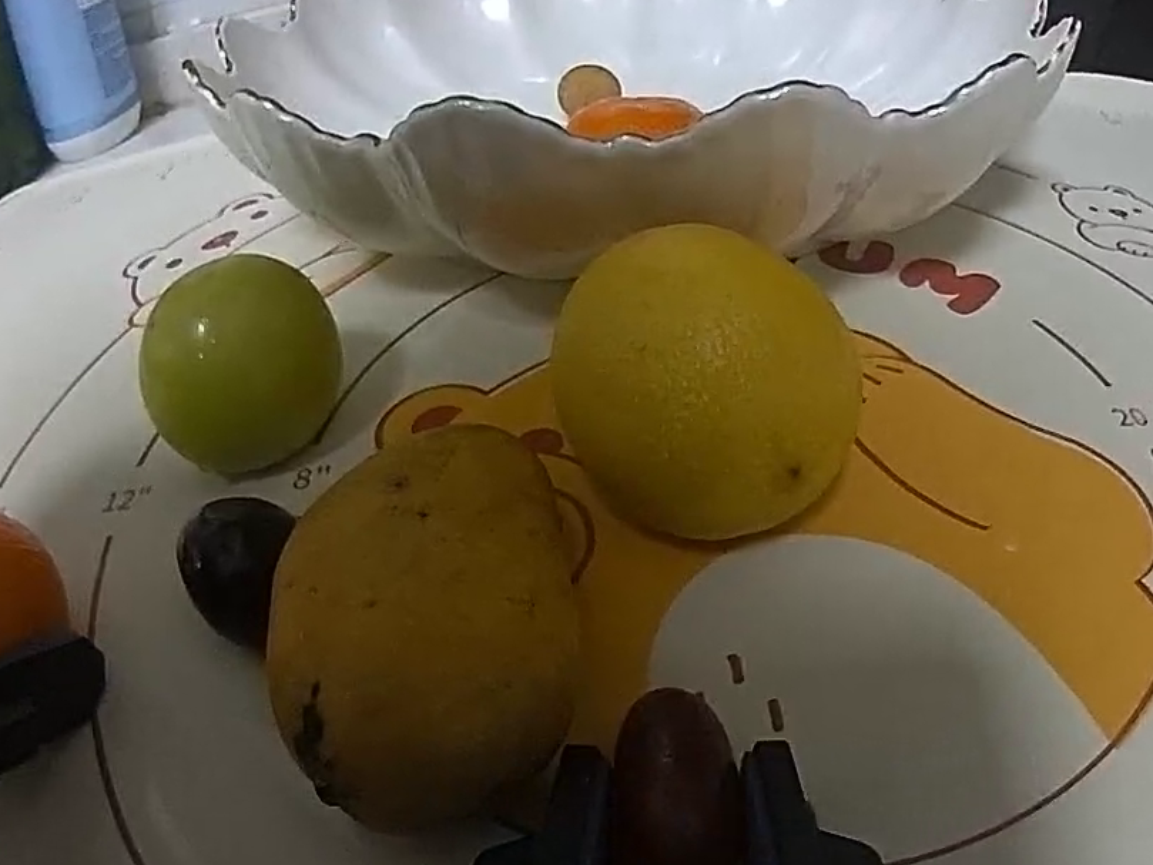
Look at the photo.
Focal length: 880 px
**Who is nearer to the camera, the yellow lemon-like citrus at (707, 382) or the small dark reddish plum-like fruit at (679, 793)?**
The nearer one is the small dark reddish plum-like fruit.

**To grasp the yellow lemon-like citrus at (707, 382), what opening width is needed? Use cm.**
Just about 5 cm.

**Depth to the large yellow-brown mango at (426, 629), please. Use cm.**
I'd say 11 cm.

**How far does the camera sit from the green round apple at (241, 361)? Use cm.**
About 16 cm from the camera.

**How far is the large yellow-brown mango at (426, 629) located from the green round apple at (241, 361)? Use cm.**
It comes to 9 cm.

